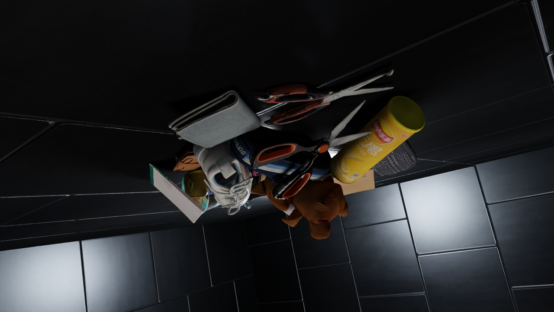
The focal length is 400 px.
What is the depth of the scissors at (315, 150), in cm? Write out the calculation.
Edges: (252, 155), (364, 103)
Physical span across the line of sight ≈ 20.4 cm
Span in the image = √((364 - 252)² + (155 - 103)²) = 123 px
Distance from the camera = focal length × physical span / span in the image = 400 × 20.4 / 123 = 66.3 cm
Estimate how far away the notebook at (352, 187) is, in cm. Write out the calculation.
Edges: (333, 182), (374, 172)
Physical span across the line of sight ≈ 10.1 cm
Span in the image = √((374 - 333)² + (182 - 172)²) = 42 px
Distance from the camera = focal length × physical span / span in the image = 400 × 10.1 / 42 = 96.2 cm
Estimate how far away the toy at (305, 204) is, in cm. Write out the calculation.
Edges: (251, 192), (342, 192)
Physical span across the line of sight ≈ 19.3 cm
Span in the image = 342 - 251 = 91 px
Distance from the camera = focal length × physical span / span in the image = 400 × 19.3 / 91 = 84.8 cm
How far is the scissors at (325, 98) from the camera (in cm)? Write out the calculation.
Edges: (264, 123), (391, 87)
Physical span across the line of sight ≈ 19.6 cm
Span in the image = √((391 - 264)² + (123 - 87)²) = 132 px
Distance from the camera = focal length × physical span / span in the image = 400 × 19.6 / 132 = 59.4 cm
